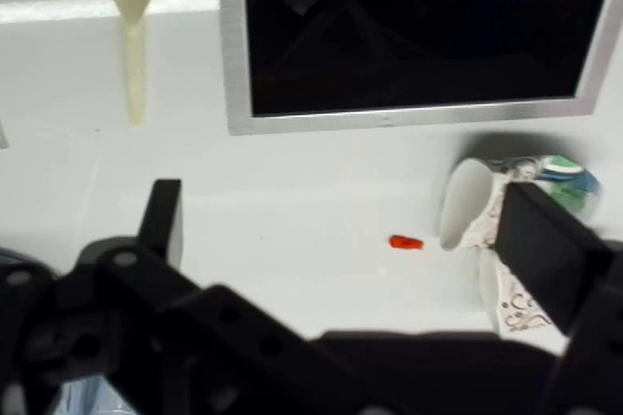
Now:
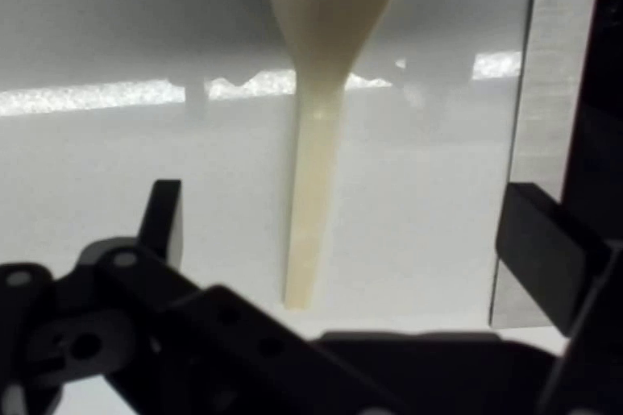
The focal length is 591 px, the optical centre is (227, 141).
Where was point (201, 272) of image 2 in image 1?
[91, 106]
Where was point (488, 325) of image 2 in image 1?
[228, 132]
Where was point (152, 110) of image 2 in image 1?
[62, 30]
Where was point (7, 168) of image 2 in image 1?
out of view
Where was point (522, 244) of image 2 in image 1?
on the gripper
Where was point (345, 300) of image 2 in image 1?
[160, 120]
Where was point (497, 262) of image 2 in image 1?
[226, 101]
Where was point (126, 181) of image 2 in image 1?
[53, 62]
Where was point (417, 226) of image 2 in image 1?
[187, 84]
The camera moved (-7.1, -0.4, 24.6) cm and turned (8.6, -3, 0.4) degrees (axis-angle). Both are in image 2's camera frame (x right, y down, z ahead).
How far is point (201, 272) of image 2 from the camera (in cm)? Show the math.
Match in image 1: (91, 106)
Lens distortion: small
Corrected for the turn = (91, 106) rotated by (-8.6, 3, -0.4) degrees = (123, 196)
Disparity in x = 123 − 201 = -78 px
Pixels from centre = 123 − 227 = -104 px
Depth = (focal length × move right − pixels from centre × move ahead) ÷ disparity = (591 × (-7.1) − (-104) × 24.6) ÷ (-78) = (-4196.1 − (-2558.4)) ÷ (-78) = -1637.7 ÷ (-78) = 21.0 cm
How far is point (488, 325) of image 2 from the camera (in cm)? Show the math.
Match in image 1: (228, 132)
Lens distortion: small
Corrected for the turn = (228, 132) rotated by (-8.6, 3, -0.4) degrees = (259, 221)
Disparity in x = 259 − 488 = -229 px
Pixels from centre = 259 − 227 = 32 px
Depth = (focal length × move right − pixels from centre × move ahead) ÷ disparity = (591 × (-7.1) − 32 × 24.6) ÷ (-229) = (-4196.1 − 787.2) ÷ (-229) = -4983.3 ÷ (-229) = 21.8 cm
